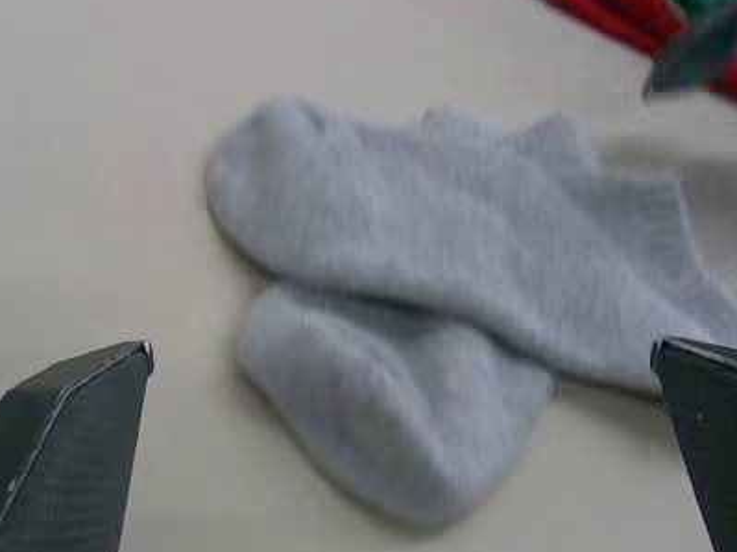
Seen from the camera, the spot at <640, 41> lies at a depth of 36.7 cm.
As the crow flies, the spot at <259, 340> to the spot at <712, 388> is 9.9 cm.
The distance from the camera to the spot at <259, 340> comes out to 16.3 cm.
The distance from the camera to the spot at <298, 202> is 19.7 cm.
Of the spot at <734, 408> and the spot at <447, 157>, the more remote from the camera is the spot at <447, 157>.
